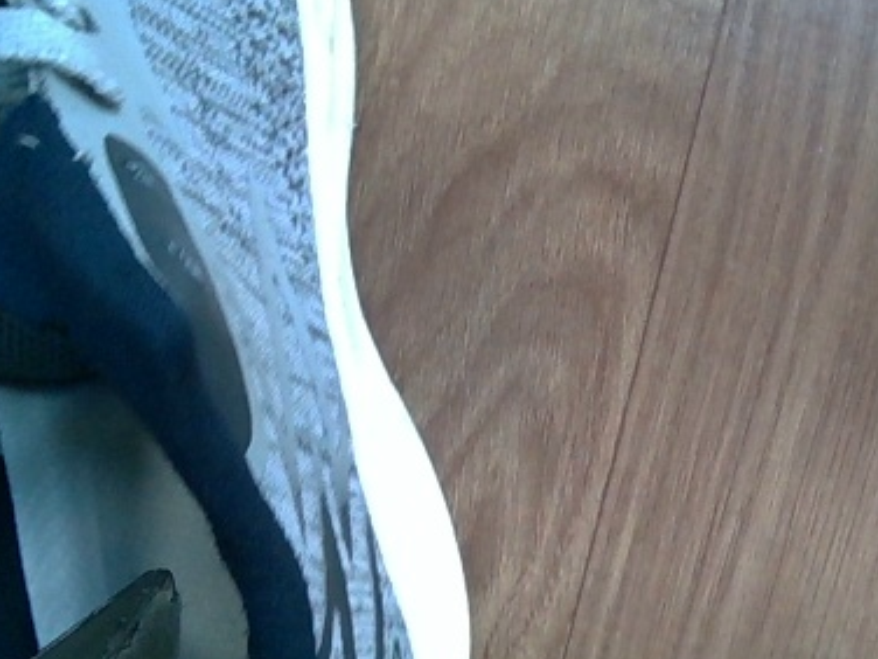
In the left-right direction, the racked shoe is displaced from the claw by 5.4cm left.
Relative to where the jaws point in the wrist view, the racked shoe is 5.2cm up.
The depth at the racked shoe is 9.6cm.
